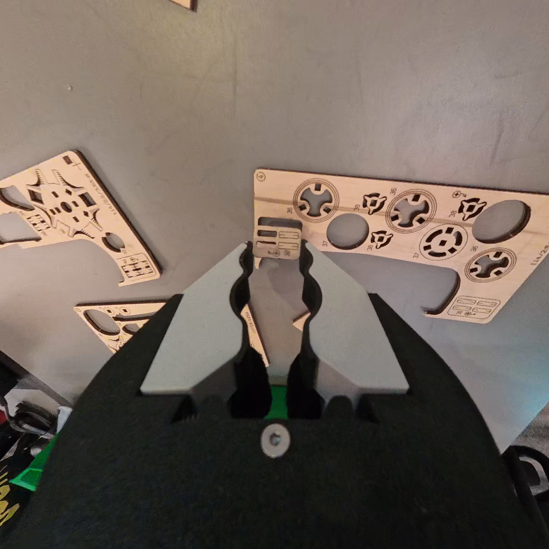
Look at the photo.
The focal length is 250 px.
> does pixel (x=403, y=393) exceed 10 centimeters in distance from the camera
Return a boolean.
false
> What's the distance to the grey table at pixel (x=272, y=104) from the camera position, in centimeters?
about 11.4 centimeters
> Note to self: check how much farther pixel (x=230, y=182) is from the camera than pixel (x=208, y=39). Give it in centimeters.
about 3.6 centimeters
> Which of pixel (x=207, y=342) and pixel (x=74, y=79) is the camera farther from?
pixel (x=74, y=79)
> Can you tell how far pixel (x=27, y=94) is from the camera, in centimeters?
about 12.8 centimeters
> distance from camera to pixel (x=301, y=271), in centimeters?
about 13.3 centimeters
